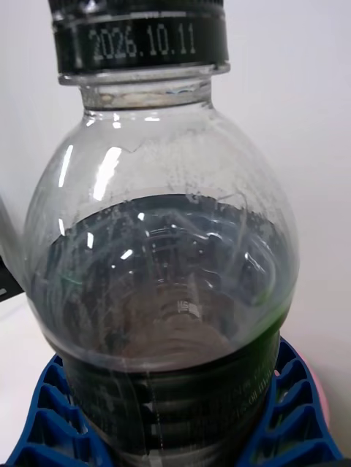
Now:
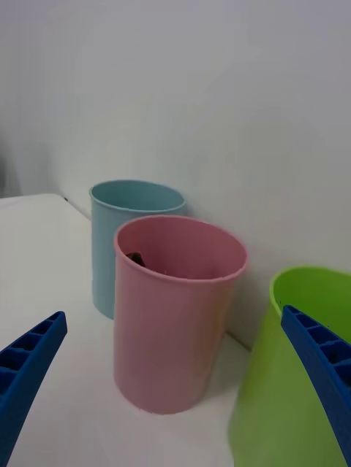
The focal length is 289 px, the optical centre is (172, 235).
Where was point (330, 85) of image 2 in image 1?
out of view
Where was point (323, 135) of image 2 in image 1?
out of view
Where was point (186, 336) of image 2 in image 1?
out of view
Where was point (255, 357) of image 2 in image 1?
out of view
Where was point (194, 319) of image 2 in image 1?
out of view
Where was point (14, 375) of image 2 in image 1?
on the gripper
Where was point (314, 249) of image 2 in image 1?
out of view
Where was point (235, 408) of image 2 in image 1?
out of view
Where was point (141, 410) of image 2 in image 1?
out of view
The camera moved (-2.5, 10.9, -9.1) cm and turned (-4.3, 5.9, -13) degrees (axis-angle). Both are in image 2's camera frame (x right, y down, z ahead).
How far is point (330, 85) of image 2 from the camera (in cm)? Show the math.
Same point in image 1: out of view, so can't triangulate
Depth ~ 32.8 cm
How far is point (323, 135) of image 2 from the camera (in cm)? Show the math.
Same point in image 1: out of view, so can't triangulate
Depth ~ 34.5 cm
